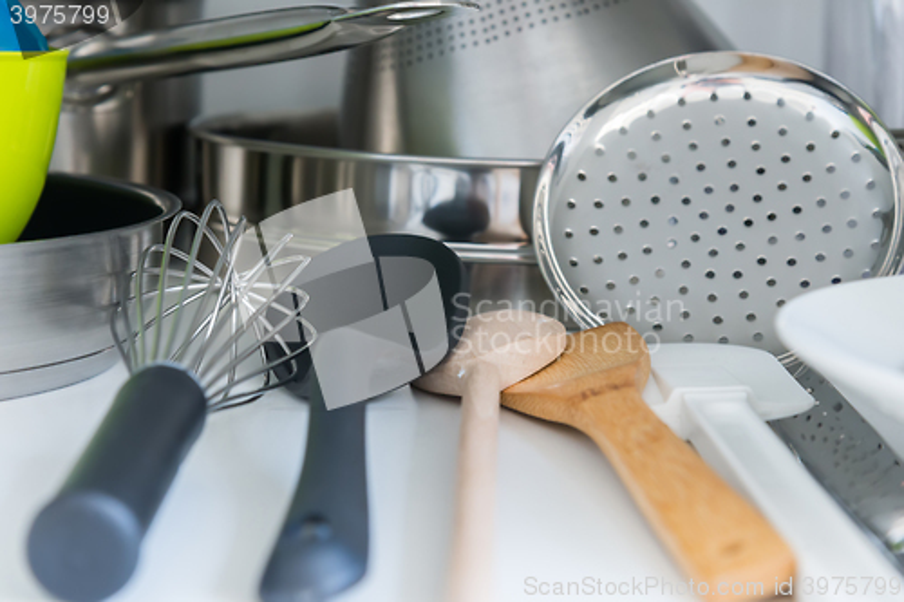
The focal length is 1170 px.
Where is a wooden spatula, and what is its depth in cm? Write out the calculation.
Location: (655, 463)
Edges: (565, 351), (771, 593)
Size in the image = sqrt((771 - 565)^2 + (593 - 351)^2) = 318 px
Physical size ≈ 12.3 cm
Depth = focal length * physical size / size in the image = 1170 * 12.3 / 318 = 45.3 cm
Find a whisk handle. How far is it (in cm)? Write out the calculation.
Location: (116, 487)
Edges: (55, 593), (183, 371)
Size in the image = sqrt((183 - 55)^2 + (593 - 371)^2) = 256 px
Physical size ≈ 8.3 cm
Depth = focal length * physical size / size in the image = 1170 * 8.3 / 256 = 37.9 cm
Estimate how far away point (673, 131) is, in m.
0.602
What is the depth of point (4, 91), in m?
0.529
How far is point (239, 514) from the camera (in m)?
0.451
